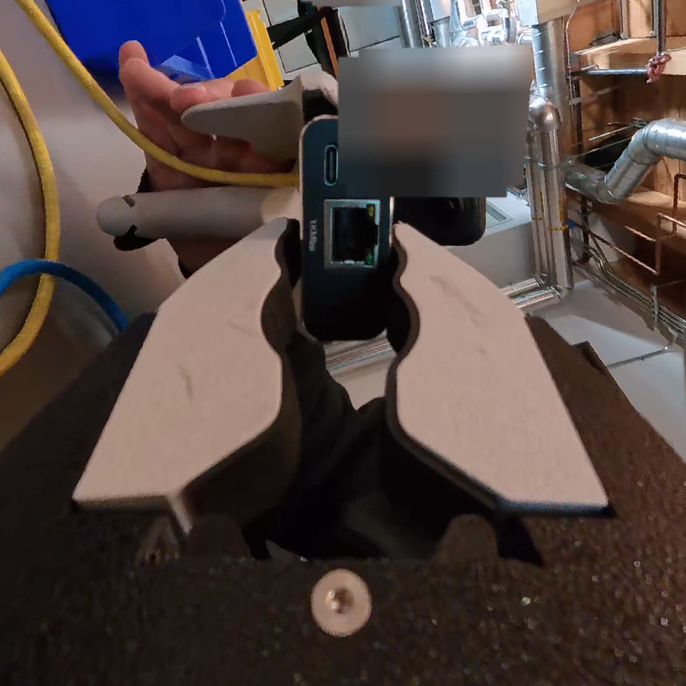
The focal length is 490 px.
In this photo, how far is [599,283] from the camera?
434.8 cm

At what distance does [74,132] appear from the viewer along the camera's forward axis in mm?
265

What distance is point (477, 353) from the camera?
0.085 metres

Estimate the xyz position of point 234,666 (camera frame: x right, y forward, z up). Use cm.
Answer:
(-1.0, 5.0, -2.9)

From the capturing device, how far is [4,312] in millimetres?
183

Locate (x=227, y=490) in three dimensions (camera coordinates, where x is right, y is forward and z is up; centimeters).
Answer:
(-1.6, 7.0, -1.9)

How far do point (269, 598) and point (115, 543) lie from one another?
21 mm

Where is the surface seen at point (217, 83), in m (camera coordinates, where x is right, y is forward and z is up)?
(-0.052, 0.187, 0.109)

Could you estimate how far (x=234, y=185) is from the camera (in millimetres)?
208

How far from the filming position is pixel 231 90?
19.5 centimetres

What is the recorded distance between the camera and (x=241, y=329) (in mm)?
89

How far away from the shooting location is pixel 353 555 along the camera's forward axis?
37.4 cm

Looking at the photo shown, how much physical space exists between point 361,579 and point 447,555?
11 millimetres

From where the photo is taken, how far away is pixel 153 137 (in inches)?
8.58
